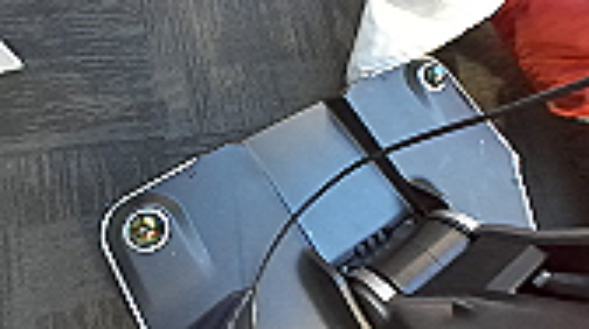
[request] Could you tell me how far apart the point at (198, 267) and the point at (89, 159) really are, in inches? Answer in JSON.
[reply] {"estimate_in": 15.4}
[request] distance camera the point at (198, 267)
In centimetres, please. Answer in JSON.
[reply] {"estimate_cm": 41.3}
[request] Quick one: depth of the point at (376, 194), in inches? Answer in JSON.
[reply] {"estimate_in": 20.1}
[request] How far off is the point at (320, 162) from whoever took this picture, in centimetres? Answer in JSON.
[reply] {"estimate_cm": 51.2}
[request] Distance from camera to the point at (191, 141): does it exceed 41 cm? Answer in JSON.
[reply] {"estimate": true}
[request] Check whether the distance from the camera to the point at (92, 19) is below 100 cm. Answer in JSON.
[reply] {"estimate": true}
